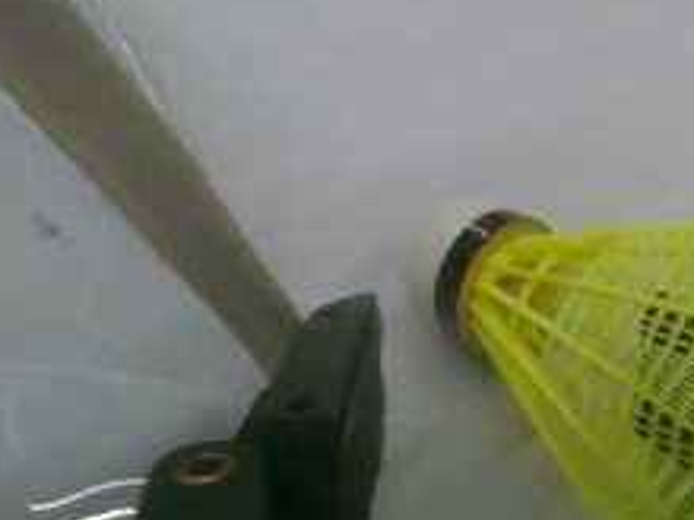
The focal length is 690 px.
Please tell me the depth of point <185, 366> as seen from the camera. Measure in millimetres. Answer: Approximately 143 millimetres.
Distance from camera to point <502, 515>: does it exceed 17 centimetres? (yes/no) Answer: no
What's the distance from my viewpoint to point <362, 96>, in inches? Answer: Point <362, 96> sits about 7.3 inches away.
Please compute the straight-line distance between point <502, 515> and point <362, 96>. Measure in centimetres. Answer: That's roughly 11.5 centimetres.
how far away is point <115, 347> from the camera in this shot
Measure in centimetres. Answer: Around 14.9 centimetres.
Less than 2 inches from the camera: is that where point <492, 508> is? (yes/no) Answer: no
